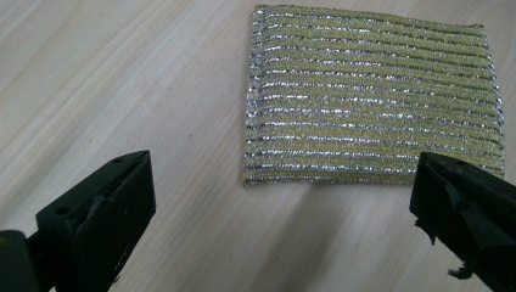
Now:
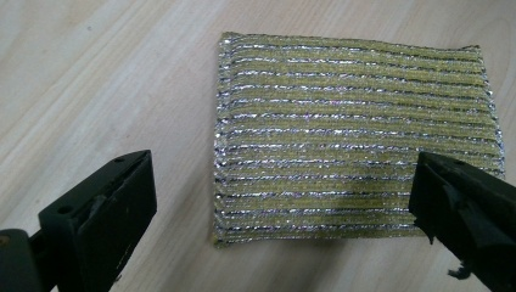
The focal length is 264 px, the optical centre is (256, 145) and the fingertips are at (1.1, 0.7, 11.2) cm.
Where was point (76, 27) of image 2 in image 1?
out of view
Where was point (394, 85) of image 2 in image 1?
[407, 52]
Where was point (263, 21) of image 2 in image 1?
out of view
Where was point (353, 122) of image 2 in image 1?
[370, 80]
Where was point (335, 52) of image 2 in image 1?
[355, 22]
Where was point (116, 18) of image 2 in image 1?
out of view
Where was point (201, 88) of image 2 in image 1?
[235, 52]
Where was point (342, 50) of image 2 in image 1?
[361, 20]
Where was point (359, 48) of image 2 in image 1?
[376, 19]
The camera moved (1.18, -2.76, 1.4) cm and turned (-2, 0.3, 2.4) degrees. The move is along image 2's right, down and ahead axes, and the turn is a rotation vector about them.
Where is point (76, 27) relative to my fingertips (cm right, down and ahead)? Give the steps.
In image 1: out of view, so can't triangulate
Depth by eye ≈ 12.3 cm
Right of the camera ≈ -8.5 cm
Down from the camera ≈ -5.6 cm
From the fingertips = (right, down, depth) - fingertips = (-8.5, -5.6, 12.3) - (1.1, 0.7, 11.2) = (-9.6, -6.3, 1.1) cm
Would closing now pinch that exact spot? no
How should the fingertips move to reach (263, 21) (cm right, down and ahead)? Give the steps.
In image 1: out of view, so can't triangulate
Depth by eye ≈ 13.0 cm
Right of the camera = (x - centre x) × depth / focal length = (263 - 256) × 13.0 / 264 = 0.3 cm
Down from the camera = (y - centre y) × depth / focal length = (21 - 145) × 13.0 / 264 = -6.1 cm
From the fingertips = (right, down, depth) - fingertips = (0.3, -6.1, 13.0) - (1.1, 0.7, 11.2) = (-0.8, -6.8, 1.8) cm
Would closing now pinch that exact spot? no
